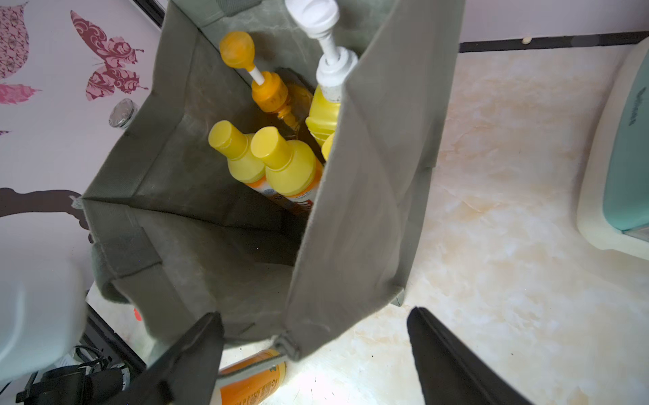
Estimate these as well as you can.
- camera depth of the surface at (70,387): 356 millimeters
- the surface at (540,25) range from camera: 377 millimeters
- the surface at (285,69) depth (from camera): 252 millimeters
- farther from camera (the surface at (532,248) vs the surface at (233,128)): The surface at (532,248)
- the surface at (413,372) depth (from camera): 295 millimeters
- the surface at (232,230) depth estimate: 300 millimeters
- estimated 3D distance, the surface at (233,128) to the surface at (413,372): 352 millimeters
